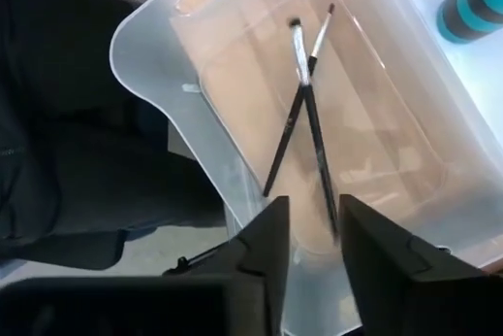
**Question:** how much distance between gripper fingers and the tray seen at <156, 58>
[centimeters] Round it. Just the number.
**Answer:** 14

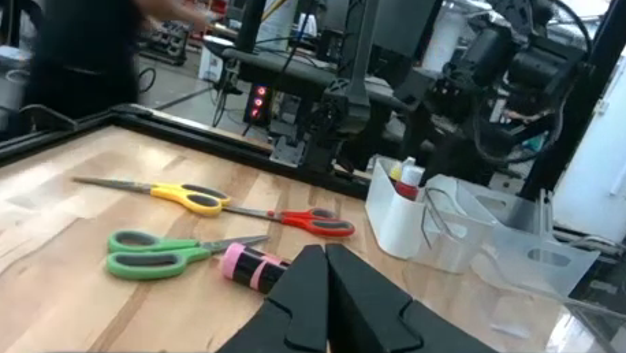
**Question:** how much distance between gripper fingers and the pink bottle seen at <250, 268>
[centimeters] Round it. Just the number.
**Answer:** 30

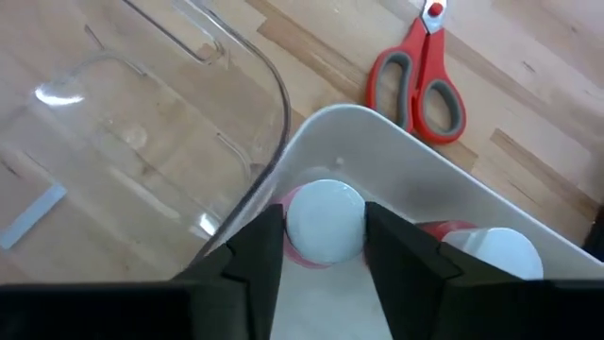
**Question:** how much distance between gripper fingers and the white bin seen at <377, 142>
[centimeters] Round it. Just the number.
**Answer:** 5

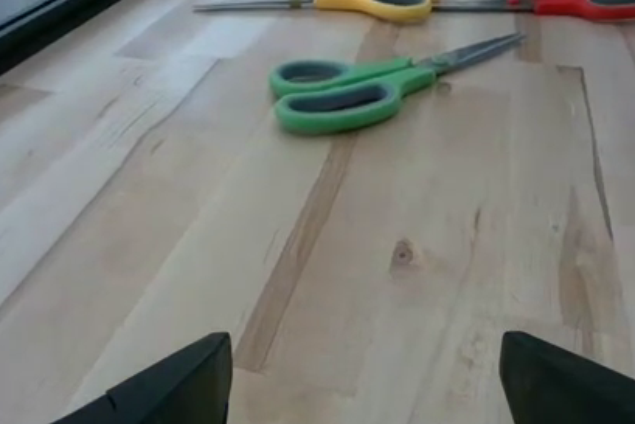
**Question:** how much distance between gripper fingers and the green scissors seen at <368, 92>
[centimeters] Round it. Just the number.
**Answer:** 21

